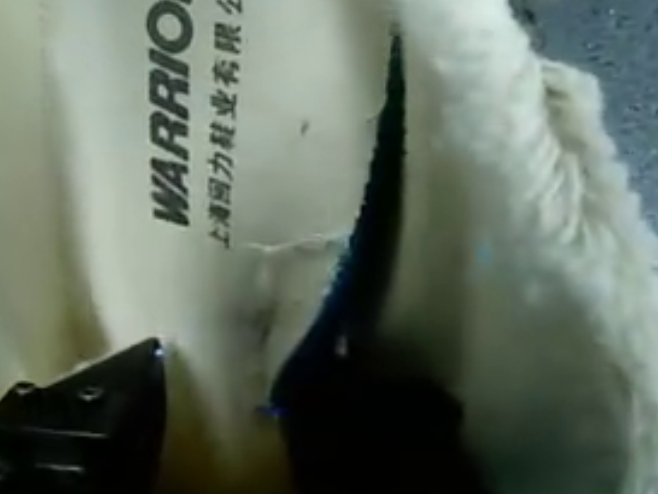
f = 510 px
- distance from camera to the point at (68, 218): 9 cm.
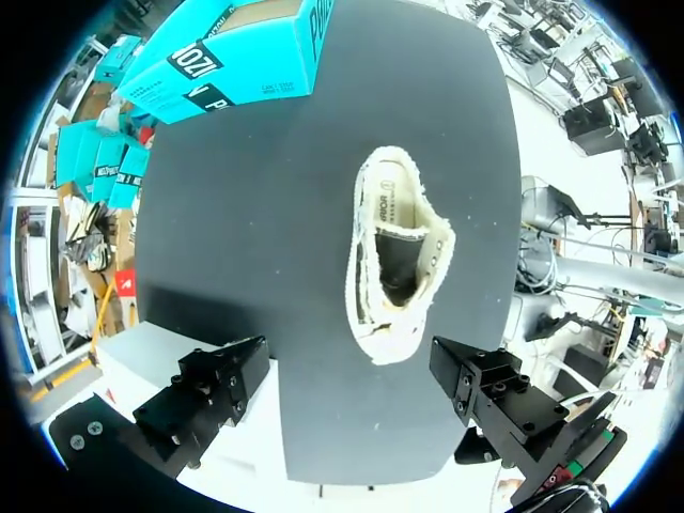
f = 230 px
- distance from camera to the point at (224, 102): 25 cm.
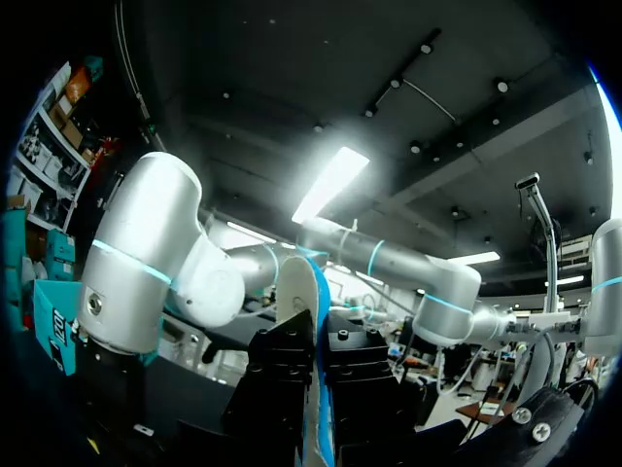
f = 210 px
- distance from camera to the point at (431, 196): 251 cm.
